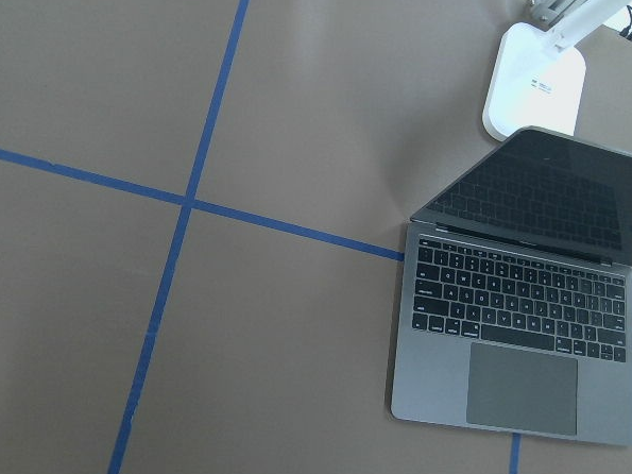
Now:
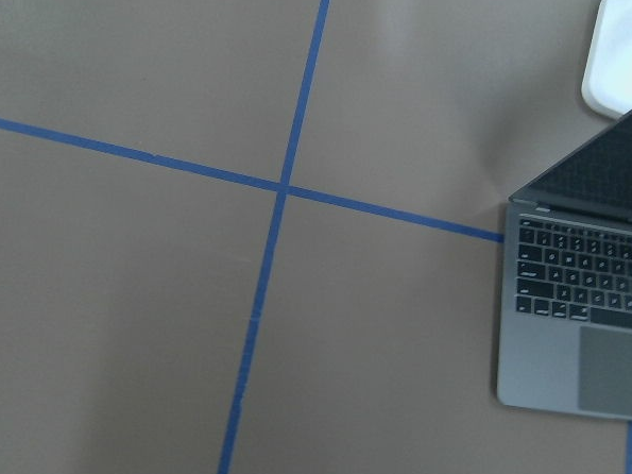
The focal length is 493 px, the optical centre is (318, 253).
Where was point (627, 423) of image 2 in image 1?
[511, 436]
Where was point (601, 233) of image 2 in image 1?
[495, 254]
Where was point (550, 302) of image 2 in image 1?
[445, 319]
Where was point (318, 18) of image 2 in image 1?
[230, 34]
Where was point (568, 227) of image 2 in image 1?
[464, 248]
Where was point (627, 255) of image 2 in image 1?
[517, 275]
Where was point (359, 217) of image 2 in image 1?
[264, 233]
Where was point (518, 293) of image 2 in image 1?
[415, 310]
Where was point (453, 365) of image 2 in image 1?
[350, 379]
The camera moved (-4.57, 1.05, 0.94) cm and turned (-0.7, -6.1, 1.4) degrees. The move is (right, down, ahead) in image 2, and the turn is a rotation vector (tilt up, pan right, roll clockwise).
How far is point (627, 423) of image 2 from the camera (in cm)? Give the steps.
In image 1: (511, 436)
Lens distortion: small
Without the rotation = (511, 436) rotated by (0.7, 6.1, -1.4) degrees = (578, 432)
Parallax in x = 578 - 627 = -49 px
Pixels from centre = 578 - 318 = 260 px
Depth = (focal length * move right - pixels from centre * move ahead) / parallax = (493 * (-4.57) - 260 * 0.94) / (-49) = (-2253.01 - 244.4) / (-49) = -2497.41 / (-49) = 51.0 cm
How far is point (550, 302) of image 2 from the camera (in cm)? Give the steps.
In image 1: (445, 319)
Lens distortion: small
Without the rotation = (445, 319) rotated by (0.7, 6.1, -1.4) degrees = (504, 311)
Parallax in x = 504 - 550 = -46 px
Pixels from centre = 504 - 318 = 186 px
Depth = (focal length * move right - pixels from centre * move ahead) / parallax = (493 * (-4.57) - 186 * 0.94) / (-46) = (-2253.01 - 174.84) / (-46) = -2427.85 / (-46) = 52.8 cm
